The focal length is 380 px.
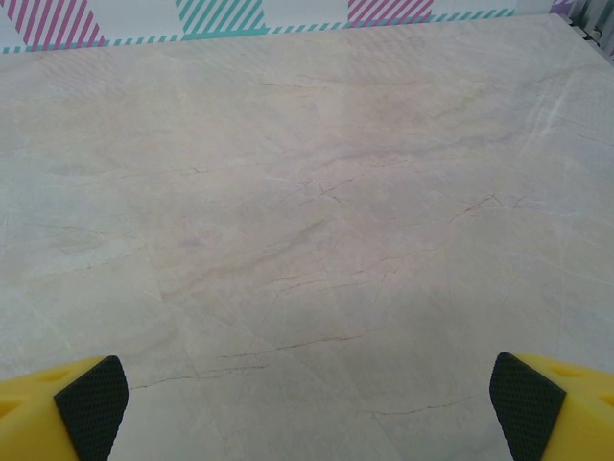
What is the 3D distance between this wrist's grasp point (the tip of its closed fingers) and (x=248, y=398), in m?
0.077

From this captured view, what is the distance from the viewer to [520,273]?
186mm

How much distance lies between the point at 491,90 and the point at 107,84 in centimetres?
30.9

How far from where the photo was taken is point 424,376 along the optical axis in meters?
0.159

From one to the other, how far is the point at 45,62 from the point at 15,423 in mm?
397

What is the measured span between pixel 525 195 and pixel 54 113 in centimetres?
34.1

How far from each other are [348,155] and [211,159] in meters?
0.091

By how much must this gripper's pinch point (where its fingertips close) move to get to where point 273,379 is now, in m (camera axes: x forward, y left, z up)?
(0.069, 0.014, -0.028)

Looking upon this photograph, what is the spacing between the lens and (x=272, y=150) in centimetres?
25.3

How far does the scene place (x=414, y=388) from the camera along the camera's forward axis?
156 millimetres

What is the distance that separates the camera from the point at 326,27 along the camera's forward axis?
14.15 inches

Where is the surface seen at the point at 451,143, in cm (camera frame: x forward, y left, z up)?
(24.9, -9.9, 5.8)

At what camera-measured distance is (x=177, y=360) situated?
0.555ft

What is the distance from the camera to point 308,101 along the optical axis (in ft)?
0.929

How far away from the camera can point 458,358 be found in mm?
163

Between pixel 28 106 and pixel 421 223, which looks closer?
pixel 421 223

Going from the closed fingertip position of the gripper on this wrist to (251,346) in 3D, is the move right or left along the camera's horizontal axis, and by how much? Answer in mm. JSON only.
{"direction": "left", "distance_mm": 25}

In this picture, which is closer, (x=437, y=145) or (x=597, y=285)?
(x=597, y=285)

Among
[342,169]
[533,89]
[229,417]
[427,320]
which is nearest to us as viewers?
[229,417]

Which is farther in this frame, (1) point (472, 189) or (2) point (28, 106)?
(2) point (28, 106)

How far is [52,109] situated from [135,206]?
145mm

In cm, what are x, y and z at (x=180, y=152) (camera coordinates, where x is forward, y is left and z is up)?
(25.5, 8.3, 5.4)

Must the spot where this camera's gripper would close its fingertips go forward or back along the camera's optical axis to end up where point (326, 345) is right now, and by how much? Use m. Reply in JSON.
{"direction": "forward", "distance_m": 0.077}

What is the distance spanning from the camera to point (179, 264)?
0.202 m

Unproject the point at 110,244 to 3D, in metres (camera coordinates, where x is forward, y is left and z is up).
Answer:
(0.213, 0.109, -0.007)

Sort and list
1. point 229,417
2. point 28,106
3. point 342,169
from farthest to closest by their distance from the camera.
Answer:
point 28,106 → point 342,169 → point 229,417

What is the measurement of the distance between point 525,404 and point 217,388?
121 mm
